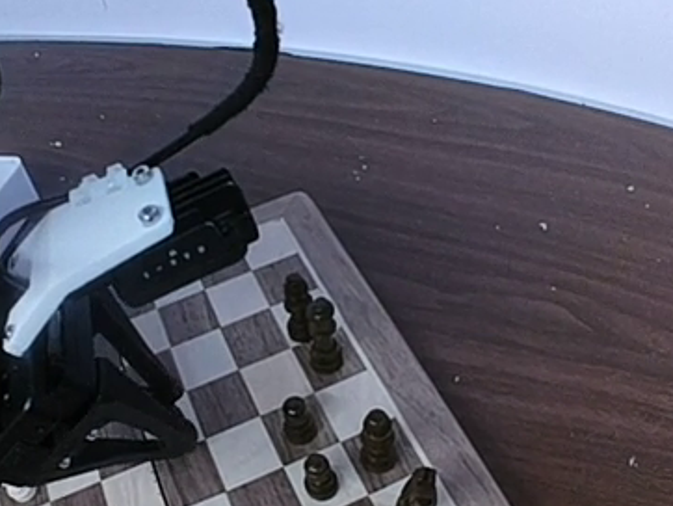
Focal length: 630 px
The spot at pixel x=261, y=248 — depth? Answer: Roughly 15.0 in.
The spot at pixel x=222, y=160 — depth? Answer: Roughly 19.0 in.
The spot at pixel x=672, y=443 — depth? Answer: Roughly 11.8 in.
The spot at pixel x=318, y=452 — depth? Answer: Roughly 11.3 in.
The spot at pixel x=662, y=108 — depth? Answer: Roughly 20.1 in.
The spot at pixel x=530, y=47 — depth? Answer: Roughly 20.6 in.
